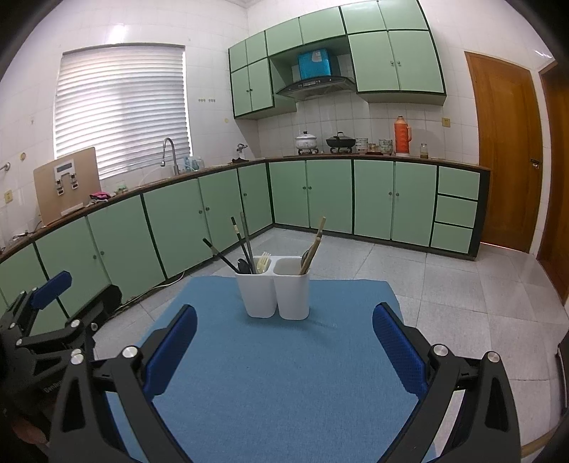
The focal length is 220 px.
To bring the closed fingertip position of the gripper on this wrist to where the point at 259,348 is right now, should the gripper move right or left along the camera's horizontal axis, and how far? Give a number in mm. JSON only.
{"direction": "left", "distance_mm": 50}

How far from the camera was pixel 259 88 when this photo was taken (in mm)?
1955

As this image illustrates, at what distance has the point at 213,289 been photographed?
1.894 feet

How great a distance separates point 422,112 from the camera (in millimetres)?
1520

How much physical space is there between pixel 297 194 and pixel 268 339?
73.47 inches

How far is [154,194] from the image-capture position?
4.249ft

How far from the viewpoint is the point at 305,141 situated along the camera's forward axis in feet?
6.749

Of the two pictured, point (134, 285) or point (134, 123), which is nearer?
point (134, 285)

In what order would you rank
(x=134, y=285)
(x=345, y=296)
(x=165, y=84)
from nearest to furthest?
(x=345, y=296)
(x=134, y=285)
(x=165, y=84)

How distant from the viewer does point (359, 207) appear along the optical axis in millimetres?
1810

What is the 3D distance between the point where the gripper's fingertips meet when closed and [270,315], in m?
0.353

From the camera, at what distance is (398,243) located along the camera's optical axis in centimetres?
171.6

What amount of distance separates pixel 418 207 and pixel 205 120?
2.272 m

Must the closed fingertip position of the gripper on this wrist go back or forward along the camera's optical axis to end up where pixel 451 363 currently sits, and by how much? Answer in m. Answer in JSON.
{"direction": "back", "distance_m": 0.074}

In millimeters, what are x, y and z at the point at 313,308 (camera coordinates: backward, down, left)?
(-477, 149, -65)

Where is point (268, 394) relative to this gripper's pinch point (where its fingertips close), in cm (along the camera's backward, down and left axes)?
(-15.6, 20.4, 2.6)

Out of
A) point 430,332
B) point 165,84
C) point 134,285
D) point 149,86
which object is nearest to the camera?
point 430,332

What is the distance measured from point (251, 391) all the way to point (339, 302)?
0.284 meters

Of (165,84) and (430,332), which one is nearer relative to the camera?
(430,332)

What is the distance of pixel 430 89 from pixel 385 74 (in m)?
0.389

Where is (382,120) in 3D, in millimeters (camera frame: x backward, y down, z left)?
(-1804, -1234, -993)

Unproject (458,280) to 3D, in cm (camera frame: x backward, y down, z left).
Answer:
(-116.8, 27.0, -123.5)

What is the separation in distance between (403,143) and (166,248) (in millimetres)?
1998

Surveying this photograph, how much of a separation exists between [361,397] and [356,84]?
6.651 ft

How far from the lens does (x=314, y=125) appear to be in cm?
224.7

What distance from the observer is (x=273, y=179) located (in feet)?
7.342
